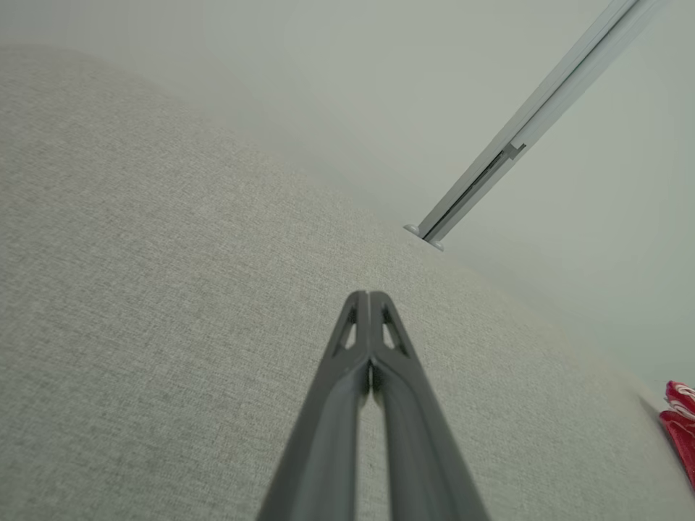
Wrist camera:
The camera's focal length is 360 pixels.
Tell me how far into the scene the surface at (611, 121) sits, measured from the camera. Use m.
0.625 meters

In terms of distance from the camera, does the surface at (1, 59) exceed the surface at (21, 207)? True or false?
True

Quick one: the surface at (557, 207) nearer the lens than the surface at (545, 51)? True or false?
False

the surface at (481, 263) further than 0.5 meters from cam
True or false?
True

